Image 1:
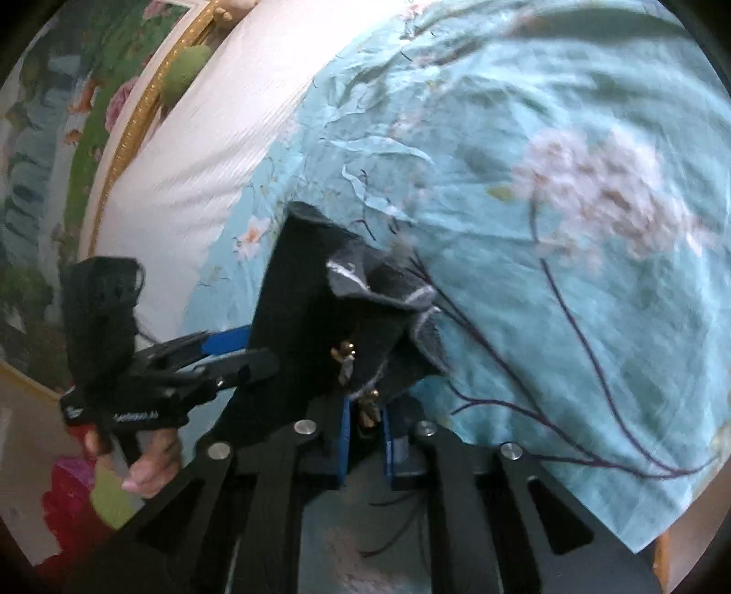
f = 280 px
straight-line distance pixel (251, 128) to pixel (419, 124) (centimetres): 52.4
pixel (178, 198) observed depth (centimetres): 52.3
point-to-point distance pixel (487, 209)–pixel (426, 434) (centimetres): 8.6
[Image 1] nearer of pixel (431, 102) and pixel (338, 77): pixel (431, 102)
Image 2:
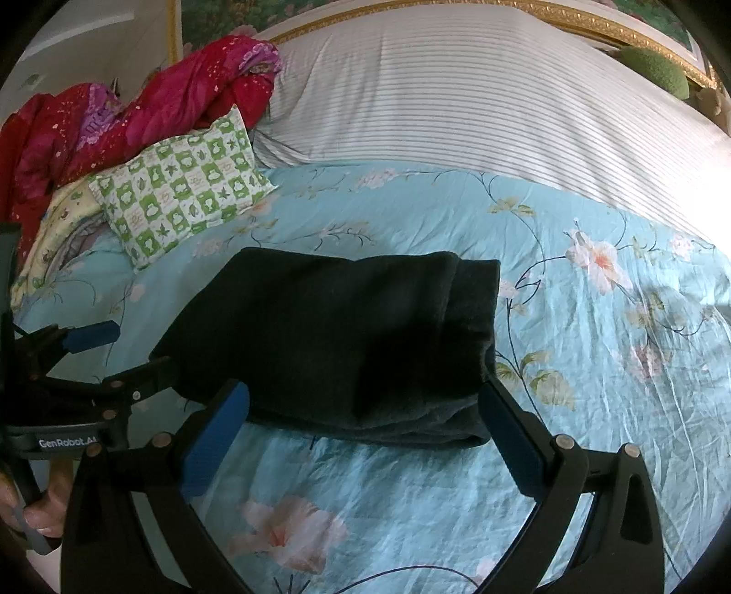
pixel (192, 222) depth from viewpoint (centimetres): 44.6
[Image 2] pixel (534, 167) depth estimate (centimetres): 36.7
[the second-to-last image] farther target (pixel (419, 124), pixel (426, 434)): pixel (419, 124)
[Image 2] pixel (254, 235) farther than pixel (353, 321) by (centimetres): 23.9
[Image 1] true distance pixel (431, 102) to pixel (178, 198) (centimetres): 60.8
